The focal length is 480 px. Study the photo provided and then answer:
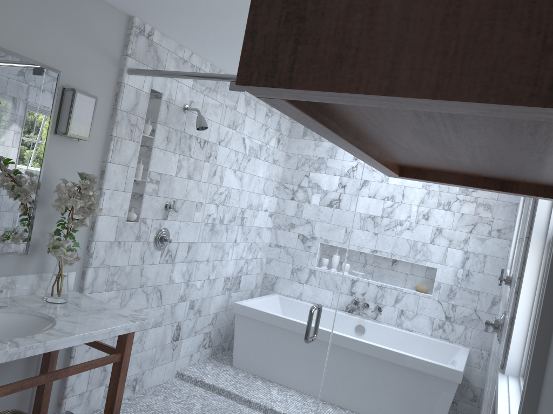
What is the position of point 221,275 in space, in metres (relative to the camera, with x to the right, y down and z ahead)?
(-0.67, 0.84, 5.82)

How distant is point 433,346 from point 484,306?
2.81 feet

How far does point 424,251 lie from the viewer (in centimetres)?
621

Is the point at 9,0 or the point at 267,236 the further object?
the point at 267,236

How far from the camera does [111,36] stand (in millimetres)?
2782

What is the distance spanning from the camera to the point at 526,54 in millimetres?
329

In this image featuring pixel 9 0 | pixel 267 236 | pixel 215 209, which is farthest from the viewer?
pixel 267 236

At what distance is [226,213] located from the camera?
20.2 feet

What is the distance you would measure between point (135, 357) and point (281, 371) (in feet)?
5.07

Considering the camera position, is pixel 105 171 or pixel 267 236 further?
pixel 267 236

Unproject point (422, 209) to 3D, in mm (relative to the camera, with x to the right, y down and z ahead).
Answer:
(1975, 40, 6499)

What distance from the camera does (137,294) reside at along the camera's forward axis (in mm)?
5235

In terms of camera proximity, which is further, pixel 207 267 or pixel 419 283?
pixel 419 283

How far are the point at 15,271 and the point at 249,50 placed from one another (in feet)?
8.22

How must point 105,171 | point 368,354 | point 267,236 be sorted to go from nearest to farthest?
point 105,171
point 368,354
point 267,236

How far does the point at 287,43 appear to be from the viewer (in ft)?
1.34

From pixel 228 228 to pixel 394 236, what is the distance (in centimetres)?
219

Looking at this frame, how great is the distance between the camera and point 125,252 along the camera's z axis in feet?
17.8

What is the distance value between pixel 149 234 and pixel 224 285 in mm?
1101

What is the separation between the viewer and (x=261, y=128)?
708cm

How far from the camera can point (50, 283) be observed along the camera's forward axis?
2.51 meters

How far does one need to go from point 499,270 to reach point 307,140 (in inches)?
128

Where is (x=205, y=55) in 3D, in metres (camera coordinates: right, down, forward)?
(-0.51, -1.08, 3.42)
